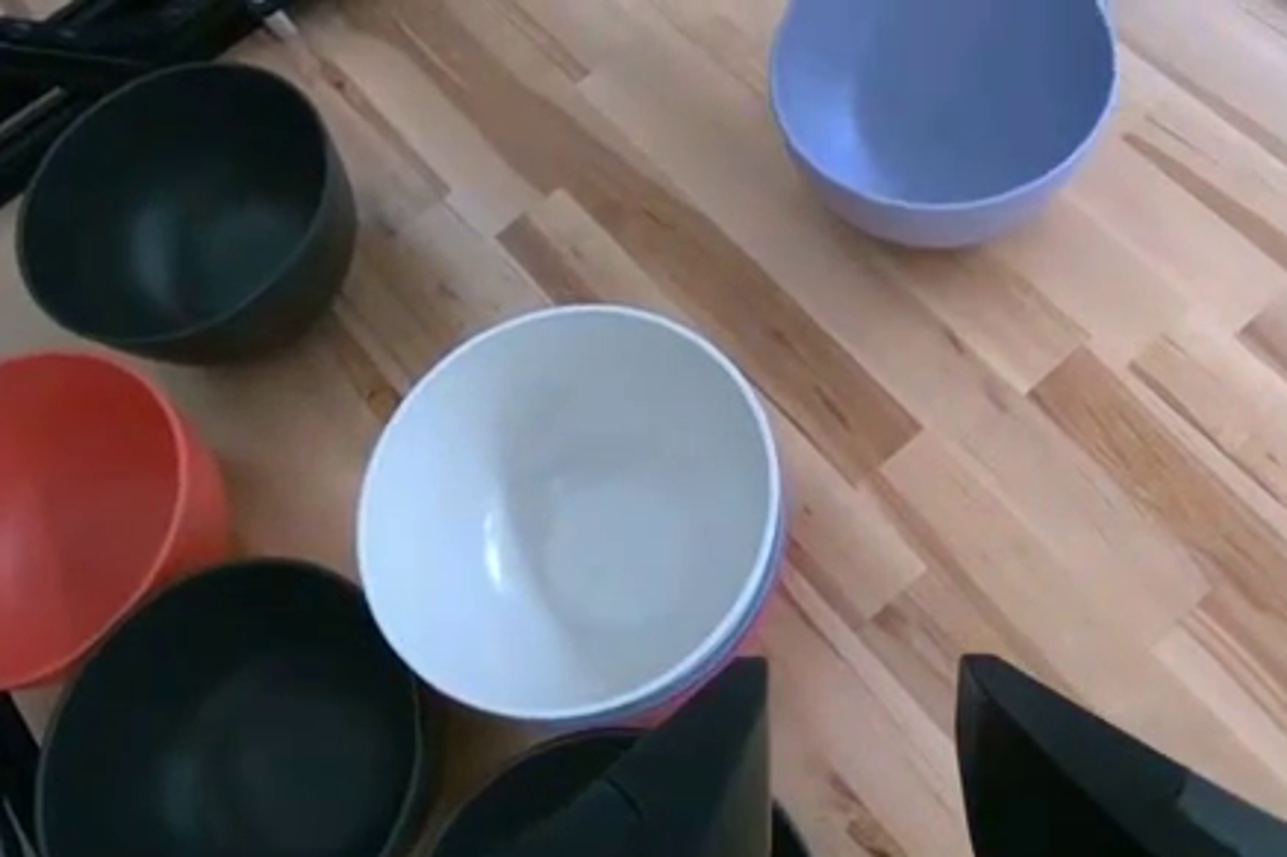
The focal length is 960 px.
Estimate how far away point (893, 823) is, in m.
0.39
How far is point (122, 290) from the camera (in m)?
0.46
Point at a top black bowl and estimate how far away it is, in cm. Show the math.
Pixel: (187, 216)
Endpoints: (22, 214), (354, 214)
Apparent span = 354 - 22 = 332 px
Physical span: about 15.8 cm
Distance from the camera = focal length * physical span / apparent span = 960 * 15.8 / 332 = 45.7 cm
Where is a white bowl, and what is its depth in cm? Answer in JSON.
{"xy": [572, 472], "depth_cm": 41.8}
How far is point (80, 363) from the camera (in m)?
0.42
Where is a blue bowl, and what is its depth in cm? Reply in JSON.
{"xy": [938, 92], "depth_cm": 47.2}
